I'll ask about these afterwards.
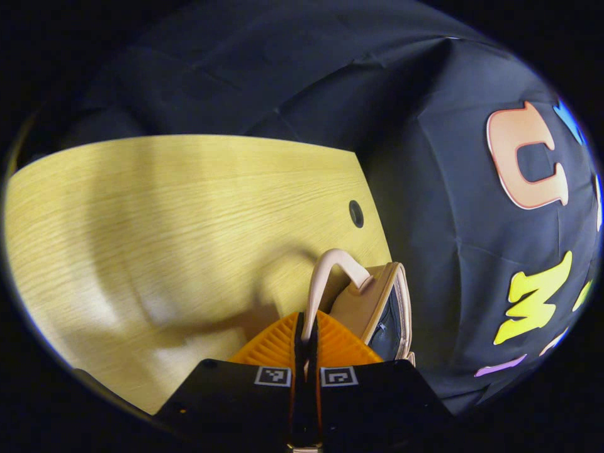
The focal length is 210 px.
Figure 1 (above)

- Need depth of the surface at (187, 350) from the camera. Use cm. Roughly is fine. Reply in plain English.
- I'd say 9 cm.
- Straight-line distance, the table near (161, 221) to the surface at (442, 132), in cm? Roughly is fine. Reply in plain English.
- It's about 48 cm.
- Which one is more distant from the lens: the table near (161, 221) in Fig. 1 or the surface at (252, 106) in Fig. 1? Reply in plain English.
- It would be the surface at (252, 106) in Fig. 1.
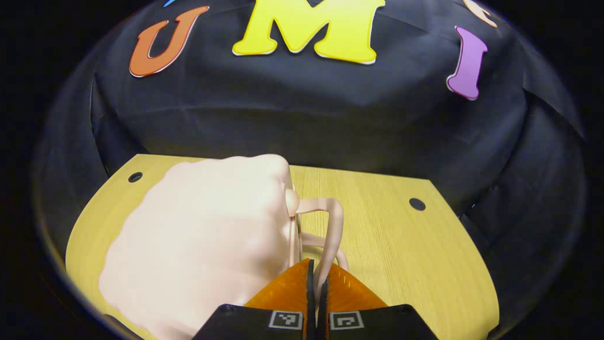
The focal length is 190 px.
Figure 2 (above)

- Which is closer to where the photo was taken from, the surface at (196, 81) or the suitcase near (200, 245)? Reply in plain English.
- The nearer one is the suitcase near (200, 245).
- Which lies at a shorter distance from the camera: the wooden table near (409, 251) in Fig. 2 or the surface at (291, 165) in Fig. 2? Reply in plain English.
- The wooden table near (409, 251) in Fig. 2.
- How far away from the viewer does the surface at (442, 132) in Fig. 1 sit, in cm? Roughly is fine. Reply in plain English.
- Roughly 29 cm.
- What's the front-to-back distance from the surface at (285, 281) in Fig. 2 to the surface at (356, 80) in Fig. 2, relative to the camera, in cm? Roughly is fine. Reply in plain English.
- Around 26 cm deeper.
